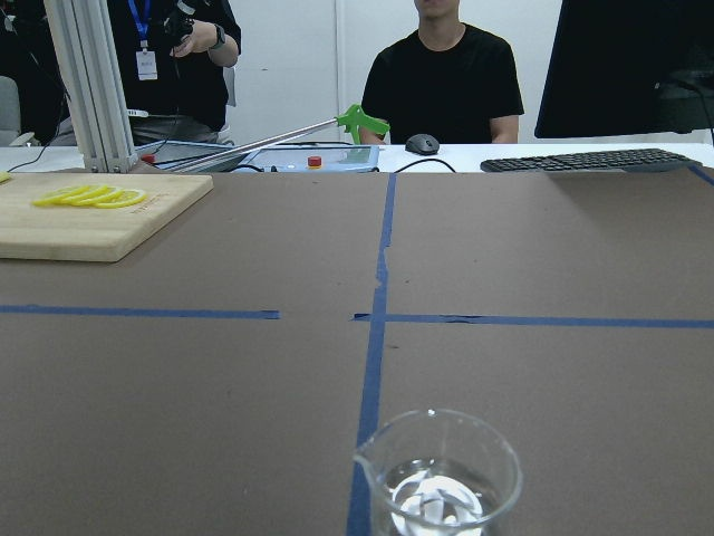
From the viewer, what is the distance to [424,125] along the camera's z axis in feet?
5.383

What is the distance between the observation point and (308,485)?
0.234 m

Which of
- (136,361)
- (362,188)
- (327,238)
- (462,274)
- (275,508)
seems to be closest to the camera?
(275,508)

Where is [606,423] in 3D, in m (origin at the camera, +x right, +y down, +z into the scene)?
(0.129, 0.082, 0.267)

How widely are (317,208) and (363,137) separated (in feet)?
2.820

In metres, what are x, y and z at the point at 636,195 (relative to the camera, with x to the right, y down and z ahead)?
(0.331, -0.084, 0.613)

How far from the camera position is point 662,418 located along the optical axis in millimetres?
270

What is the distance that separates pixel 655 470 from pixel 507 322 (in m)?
0.138

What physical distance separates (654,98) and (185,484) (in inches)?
32.21

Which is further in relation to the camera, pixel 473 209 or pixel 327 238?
pixel 473 209

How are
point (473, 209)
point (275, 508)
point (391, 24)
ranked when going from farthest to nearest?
point (391, 24), point (473, 209), point (275, 508)

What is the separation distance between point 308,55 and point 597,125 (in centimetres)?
196.3

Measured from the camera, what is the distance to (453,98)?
1.597 m

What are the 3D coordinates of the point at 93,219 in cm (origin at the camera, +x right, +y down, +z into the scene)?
(-26.7, -4.7, 51.9)

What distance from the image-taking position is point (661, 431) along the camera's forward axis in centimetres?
26.1

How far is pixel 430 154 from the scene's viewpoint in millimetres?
1278

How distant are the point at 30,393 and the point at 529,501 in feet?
0.903

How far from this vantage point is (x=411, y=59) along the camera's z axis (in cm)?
161.5

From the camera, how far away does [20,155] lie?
1.367m

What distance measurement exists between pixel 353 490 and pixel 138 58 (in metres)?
1.688

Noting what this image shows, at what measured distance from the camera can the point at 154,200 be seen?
0.574m

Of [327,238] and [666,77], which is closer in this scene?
[327,238]

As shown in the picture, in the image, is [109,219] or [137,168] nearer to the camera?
[109,219]
